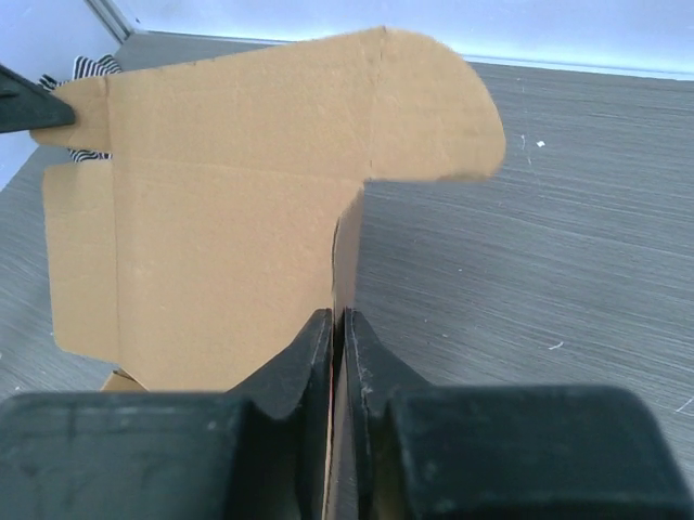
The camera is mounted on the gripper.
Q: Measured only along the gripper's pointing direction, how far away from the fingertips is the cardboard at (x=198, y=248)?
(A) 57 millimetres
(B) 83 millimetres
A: B
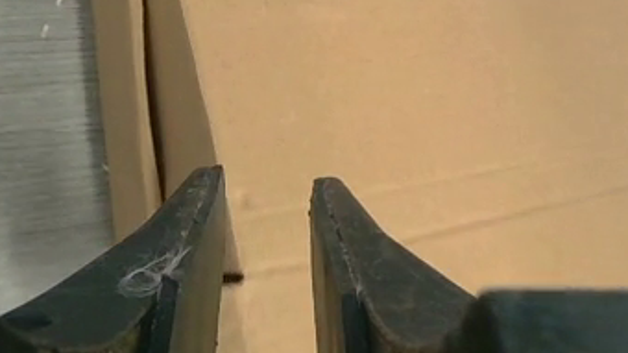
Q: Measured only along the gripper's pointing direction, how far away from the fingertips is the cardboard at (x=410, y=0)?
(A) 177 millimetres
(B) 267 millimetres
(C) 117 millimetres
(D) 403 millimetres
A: C
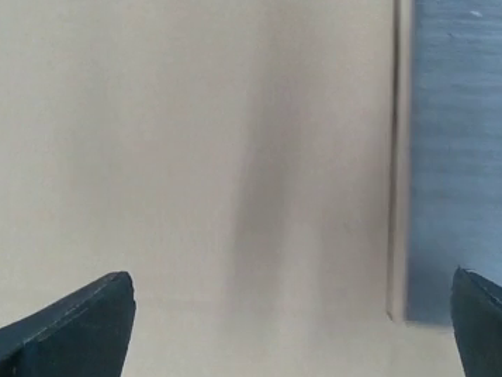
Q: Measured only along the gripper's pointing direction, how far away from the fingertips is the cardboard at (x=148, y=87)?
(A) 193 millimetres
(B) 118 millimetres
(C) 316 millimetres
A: B
